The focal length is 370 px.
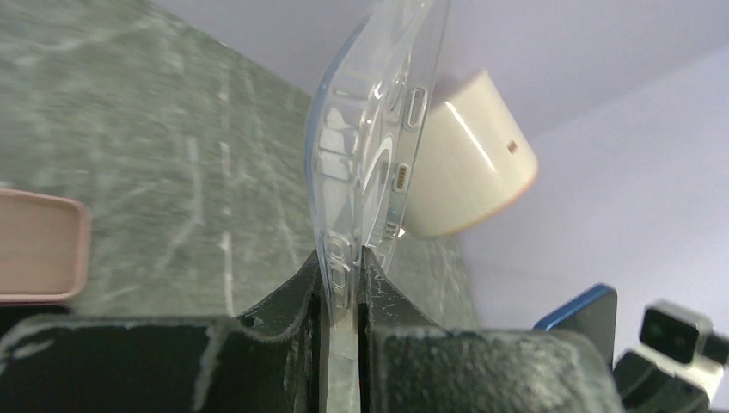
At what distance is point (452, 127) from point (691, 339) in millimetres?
325

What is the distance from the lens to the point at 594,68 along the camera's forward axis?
0.672 meters

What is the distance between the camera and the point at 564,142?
817mm

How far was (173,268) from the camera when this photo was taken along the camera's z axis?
1.081 feet

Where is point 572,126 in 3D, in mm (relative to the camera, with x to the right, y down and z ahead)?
(462, -183, 813)

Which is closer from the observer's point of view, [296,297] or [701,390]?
[296,297]

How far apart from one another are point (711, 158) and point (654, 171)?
0.081m

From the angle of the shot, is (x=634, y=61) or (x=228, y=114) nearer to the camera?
(x=228, y=114)

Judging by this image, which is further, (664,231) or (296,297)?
(664,231)

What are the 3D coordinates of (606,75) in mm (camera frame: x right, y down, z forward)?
(459, -252, 694)

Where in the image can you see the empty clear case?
(370, 145)

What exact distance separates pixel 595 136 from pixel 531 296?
1.198 ft

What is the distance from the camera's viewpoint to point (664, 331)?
0.324 metres

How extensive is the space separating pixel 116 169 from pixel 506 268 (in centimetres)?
76.7

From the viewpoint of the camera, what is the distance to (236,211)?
0.409 meters

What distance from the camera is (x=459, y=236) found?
0.925m

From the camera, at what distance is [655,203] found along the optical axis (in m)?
0.690

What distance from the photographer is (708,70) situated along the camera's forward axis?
0.682 metres
